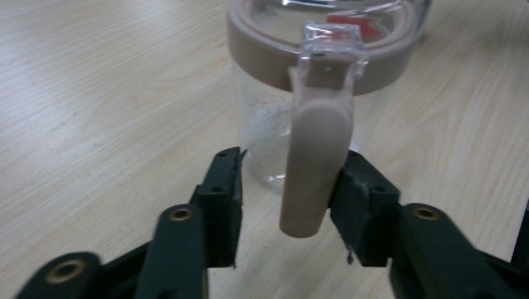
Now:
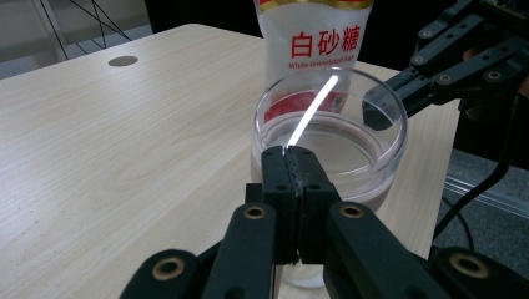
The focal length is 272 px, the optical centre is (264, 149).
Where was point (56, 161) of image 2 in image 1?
[91, 58]
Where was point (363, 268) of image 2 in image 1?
on the gripper
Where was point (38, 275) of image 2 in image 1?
[79, 164]
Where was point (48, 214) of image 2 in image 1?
[85, 108]
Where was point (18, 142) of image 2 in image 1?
[51, 37]
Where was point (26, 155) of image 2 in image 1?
[61, 50]
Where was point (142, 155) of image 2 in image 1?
[183, 57]
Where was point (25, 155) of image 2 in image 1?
[59, 50]
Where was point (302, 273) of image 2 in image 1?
hidden
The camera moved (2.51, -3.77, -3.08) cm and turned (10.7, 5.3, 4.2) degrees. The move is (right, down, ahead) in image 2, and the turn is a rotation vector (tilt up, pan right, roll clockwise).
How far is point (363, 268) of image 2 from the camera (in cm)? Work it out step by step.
In image 1: it moves with the camera, so can't triangulate
Estimated depth ≈ 5.3 cm
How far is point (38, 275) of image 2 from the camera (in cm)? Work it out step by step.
In image 1: (79, 164)
Lens distortion: small
Corrected for the turn = (79, 164) rotated by (-10.7, -5.3, -4.2) degrees = (36, 235)
Disparity in y = 235 - 275 = -40 px
Pixels from centre = 235 - 149 = 86 px
Depth = (focal length × move down - pixels from centre × move ahead) / disparity = (272 × (-3.77) - 86 × (-3.08)) / (-40) = (-1025.44 - (-264.88)) / (-40) = -760.56 / (-40) = 19.0 cm
